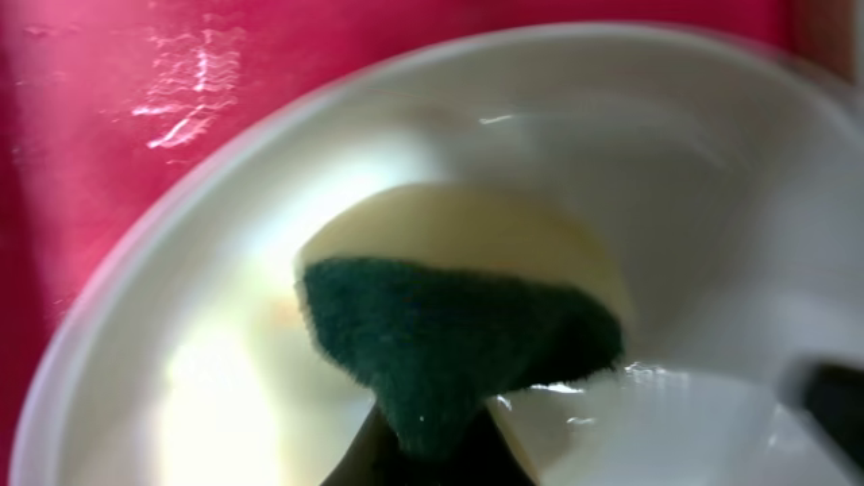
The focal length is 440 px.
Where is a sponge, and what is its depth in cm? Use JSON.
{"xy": [463, 292], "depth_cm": 8.9}
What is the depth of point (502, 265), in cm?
9.0
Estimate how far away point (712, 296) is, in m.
0.103
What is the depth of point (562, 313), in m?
0.097
